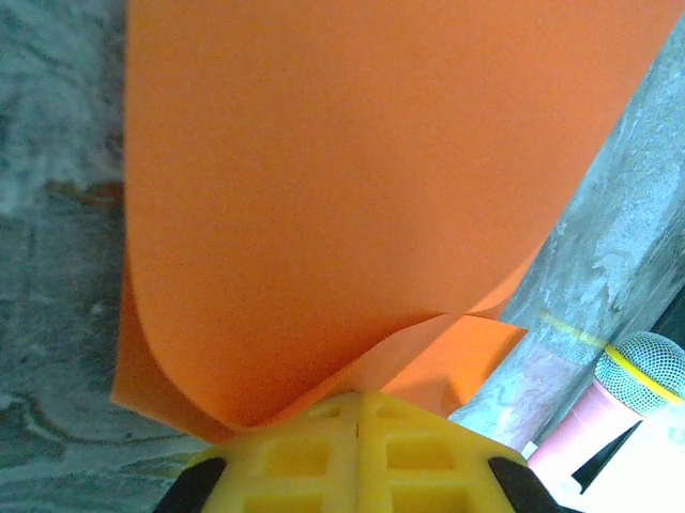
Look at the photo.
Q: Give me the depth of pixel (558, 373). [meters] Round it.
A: Roughly 0.23 m.
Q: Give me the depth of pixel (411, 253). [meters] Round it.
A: Roughly 0.08 m.
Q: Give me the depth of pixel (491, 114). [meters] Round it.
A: Roughly 0.07 m.
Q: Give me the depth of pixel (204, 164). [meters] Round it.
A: Roughly 0.04 m.
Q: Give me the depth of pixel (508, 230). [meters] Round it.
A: Roughly 0.10 m.
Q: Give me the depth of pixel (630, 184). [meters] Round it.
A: Roughly 0.14 m.
